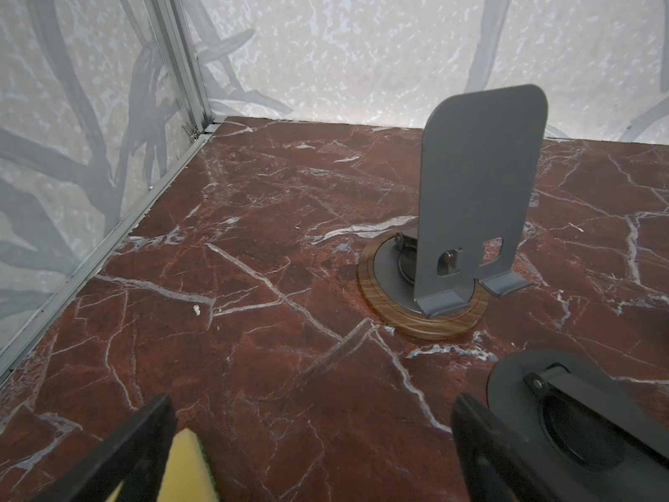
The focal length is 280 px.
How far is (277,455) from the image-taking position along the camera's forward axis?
146mm

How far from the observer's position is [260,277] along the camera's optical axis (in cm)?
21.8

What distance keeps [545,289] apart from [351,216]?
0.157 metres

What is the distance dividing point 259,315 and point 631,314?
0.257 meters

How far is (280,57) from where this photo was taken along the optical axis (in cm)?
37.6

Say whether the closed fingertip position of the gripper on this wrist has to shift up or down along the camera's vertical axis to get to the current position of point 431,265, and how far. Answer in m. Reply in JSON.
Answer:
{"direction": "up", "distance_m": 0.043}

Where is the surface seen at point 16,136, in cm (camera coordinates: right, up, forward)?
(-26.8, 9.0, 21.5)

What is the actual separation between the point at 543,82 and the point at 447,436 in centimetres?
40.5

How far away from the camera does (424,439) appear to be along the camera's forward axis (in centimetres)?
15.5

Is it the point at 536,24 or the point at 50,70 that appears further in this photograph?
the point at 536,24

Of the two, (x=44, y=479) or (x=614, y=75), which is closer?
(x=44, y=479)

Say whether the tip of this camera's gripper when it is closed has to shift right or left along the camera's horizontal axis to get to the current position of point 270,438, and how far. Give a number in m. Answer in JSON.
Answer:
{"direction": "left", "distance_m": 0.027}

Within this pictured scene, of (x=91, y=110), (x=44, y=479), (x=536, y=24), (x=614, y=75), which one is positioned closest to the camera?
(x=44, y=479)

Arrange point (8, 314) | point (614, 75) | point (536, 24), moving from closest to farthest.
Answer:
point (8, 314) < point (536, 24) < point (614, 75)

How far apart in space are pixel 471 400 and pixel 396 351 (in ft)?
0.317

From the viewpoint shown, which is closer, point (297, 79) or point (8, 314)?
point (8, 314)

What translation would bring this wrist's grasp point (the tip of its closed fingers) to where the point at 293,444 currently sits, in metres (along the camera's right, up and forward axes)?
(-0.015, -0.046, 0.056)

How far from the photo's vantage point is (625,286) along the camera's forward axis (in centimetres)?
22.5

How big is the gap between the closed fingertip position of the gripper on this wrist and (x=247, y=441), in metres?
0.082

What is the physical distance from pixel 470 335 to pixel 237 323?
0.158 metres

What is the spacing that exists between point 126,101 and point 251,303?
297 mm

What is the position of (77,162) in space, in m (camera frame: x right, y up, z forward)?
(-0.263, 0.085, 0.267)

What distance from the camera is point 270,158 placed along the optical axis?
1.077 feet

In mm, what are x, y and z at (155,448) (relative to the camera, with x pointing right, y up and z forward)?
(-54, -55, 80)

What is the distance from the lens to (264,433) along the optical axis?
0.498 ft

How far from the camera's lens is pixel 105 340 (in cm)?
18.0

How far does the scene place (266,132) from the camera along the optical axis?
367 mm
